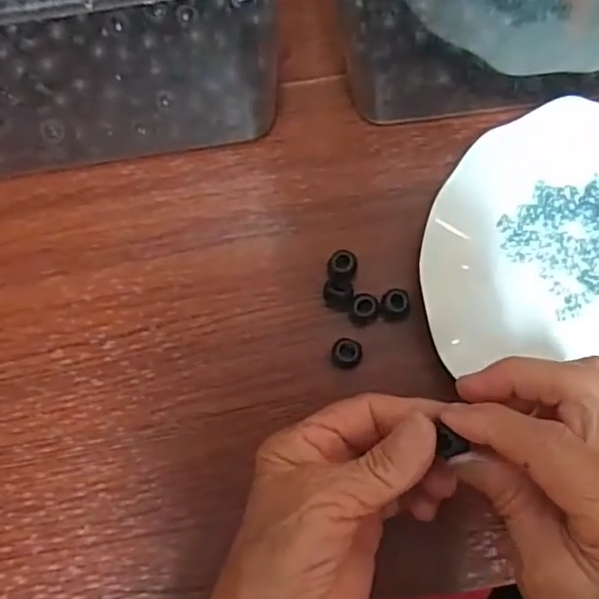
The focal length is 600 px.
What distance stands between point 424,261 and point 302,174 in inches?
3.62

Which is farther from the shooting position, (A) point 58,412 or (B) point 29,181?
(B) point 29,181

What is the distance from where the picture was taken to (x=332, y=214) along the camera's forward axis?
345 millimetres

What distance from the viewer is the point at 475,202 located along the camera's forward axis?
31.6 cm

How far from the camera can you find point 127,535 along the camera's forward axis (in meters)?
0.31

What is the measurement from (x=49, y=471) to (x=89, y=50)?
22.0 centimetres

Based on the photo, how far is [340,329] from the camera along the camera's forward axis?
32.7cm

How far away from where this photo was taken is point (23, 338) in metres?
0.35

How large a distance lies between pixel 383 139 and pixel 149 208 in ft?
0.45

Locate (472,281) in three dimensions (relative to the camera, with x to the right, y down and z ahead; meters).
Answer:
(0.091, -0.009, 0.311)

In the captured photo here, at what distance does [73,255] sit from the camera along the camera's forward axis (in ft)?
1.15

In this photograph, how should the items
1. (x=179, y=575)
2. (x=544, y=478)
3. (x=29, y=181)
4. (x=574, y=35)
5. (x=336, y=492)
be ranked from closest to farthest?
(x=544, y=478) → (x=336, y=492) → (x=179, y=575) → (x=574, y=35) → (x=29, y=181)

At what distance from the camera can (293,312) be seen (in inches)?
13.11

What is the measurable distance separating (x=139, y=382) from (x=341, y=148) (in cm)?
17.2

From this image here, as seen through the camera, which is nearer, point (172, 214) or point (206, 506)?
point (206, 506)

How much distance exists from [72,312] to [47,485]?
93mm

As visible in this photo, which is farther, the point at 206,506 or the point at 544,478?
the point at 206,506

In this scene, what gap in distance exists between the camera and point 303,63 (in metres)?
0.37

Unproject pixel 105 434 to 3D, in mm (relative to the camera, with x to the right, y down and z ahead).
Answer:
(-101, 72, 320)

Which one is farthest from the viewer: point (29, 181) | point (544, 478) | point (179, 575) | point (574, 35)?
point (29, 181)

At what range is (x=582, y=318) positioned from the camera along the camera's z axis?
0.31 meters

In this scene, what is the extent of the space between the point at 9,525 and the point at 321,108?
0.28 meters

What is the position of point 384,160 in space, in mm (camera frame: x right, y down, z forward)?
(49, -79, 352)
